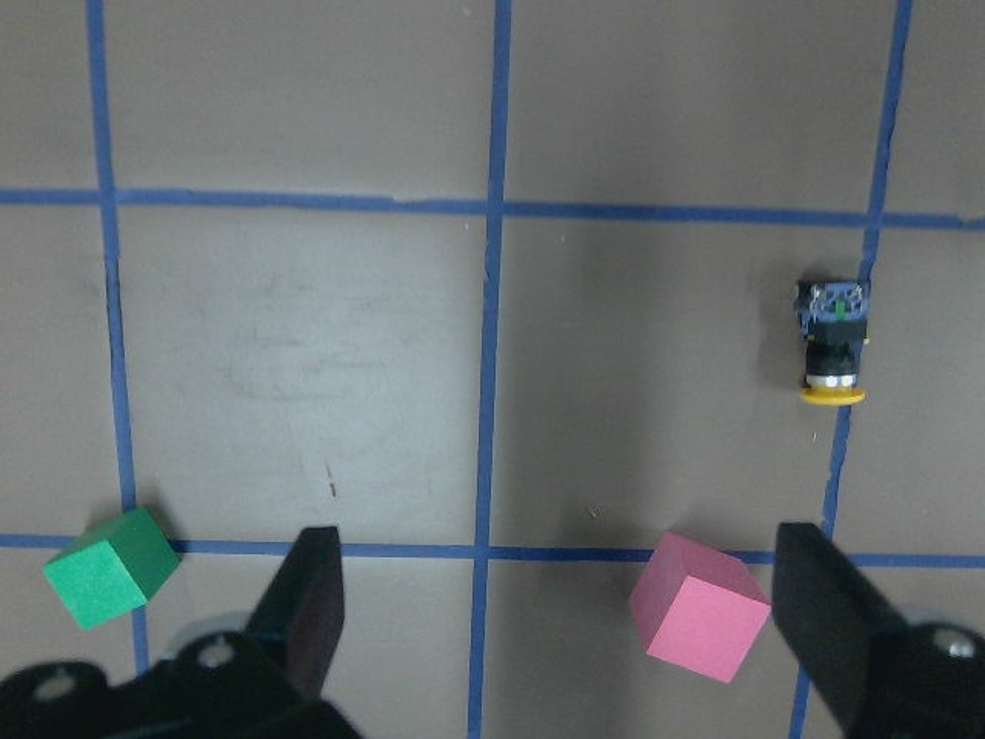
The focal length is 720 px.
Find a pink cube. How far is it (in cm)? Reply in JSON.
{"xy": [699, 607], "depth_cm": 44.2}
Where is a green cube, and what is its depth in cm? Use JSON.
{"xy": [111, 570], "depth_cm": 43.8}
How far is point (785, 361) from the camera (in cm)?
47.3
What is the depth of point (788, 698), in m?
0.530
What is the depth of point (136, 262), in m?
0.448
